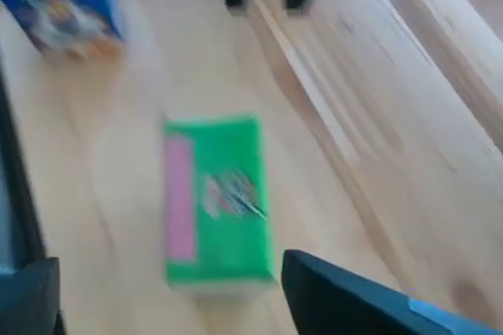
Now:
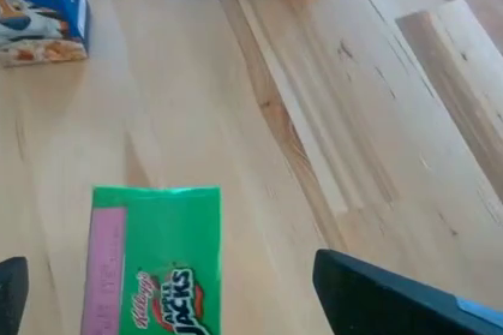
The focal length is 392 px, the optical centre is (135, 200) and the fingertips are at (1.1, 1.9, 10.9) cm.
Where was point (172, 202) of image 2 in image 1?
[225, 128]
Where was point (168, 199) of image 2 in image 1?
[222, 126]
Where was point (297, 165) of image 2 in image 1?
[313, 127]
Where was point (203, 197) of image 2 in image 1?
[247, 123]
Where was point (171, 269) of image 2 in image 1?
[230, 174]
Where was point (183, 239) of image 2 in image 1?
[236, 153]
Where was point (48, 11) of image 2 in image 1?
[93, 12]
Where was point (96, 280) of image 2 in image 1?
[176, 189]
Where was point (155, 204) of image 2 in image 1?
[213, 131]
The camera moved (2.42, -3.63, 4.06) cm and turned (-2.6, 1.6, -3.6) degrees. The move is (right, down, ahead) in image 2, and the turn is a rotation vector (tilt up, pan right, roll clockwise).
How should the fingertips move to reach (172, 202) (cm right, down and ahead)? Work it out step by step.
Same point in image 1: (225, 128)
Lens distortion: small
Corrected for the turn = (225, 128) rotated by (2.6, -1.6, 3.6) degrees = (219, 115)
Parallax in y = 115 - 202 = -87 px
Pixels from centre = 115 - 200 = -85 px
Depth = (focal length · move down - pixels from centre · move ahead) / parallax = (392 · (-3.63) - (-85) · 4.06) / (-87) = (-1422.96 - (-345.1)) / (-87) = -1077.86 / (-87) = 12.4 cm
Right of the camera = (x - centre x) · depth / focal length = (172 - 135) · 12.4 / 392 = 1.2 cm
Down from the camera = (y - centre y) · depth / focal length = (202 - 200) · 12.4 / 392 = 0.1 cm
From the fingertips = (right, down, depth) - fingertips = (1.2, 0.1, 12.4) - (1.1, 1.9, 10.9) = (0.1, -1.8, 1.5) cm
Is that point where the fingertips would close? no
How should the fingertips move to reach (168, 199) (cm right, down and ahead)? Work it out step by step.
Same point in image 1: (222, 126)
Lens distortion: small
Corrected for the turn = (222, 126) rotated by (2.6, -1.6, 3.6) degrees = (216, 113)
Parallax in y = 113 - 199 = -86 px
Pixels from centre = 113 - 200 = -87 px
Depth = (focal length · move down - pixels from centre · move ahead) / parallax = (392 · (-3.63) - (-87) · 4.06) / (-86) = (-1422.96 - (-353.22)) / (-86) = -1069.74 / (-86) = 12.4 cm
Right of the camera = (x - centre x) · depth / focal length = (168 - 135) · 12.4 / 392 = 1.0 cm
Down from the camera = (y - centre y) · depth / focal length = (199 - 200) · 12.4 / 392 = 0.0 cm
From the fingertips = (right, down, depth) - fingertips = (1.0, 0.0, 12.4) - (1.1, 1.9, 10.9) = (-0.1, -1.9, 1.5) cm
Is that point where the fingertips would close? no
